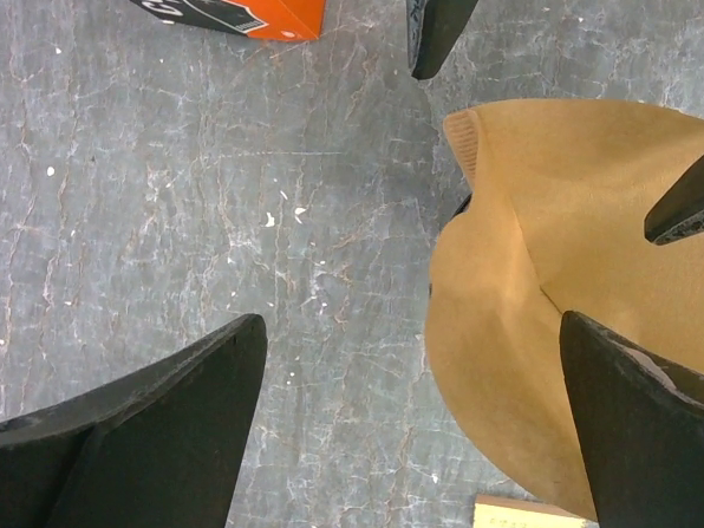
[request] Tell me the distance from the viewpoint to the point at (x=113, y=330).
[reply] 44.9 cm
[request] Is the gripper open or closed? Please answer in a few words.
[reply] The gripper is open.
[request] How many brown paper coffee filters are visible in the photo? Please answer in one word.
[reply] One
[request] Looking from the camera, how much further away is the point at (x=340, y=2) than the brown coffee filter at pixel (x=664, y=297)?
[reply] 22.4 cm
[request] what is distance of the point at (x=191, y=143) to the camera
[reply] 41.5 cm
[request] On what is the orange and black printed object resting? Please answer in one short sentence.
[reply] The orange and black printed object is resting on a grey, mottled surface.
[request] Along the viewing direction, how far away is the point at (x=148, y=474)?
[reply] 8.9 cm
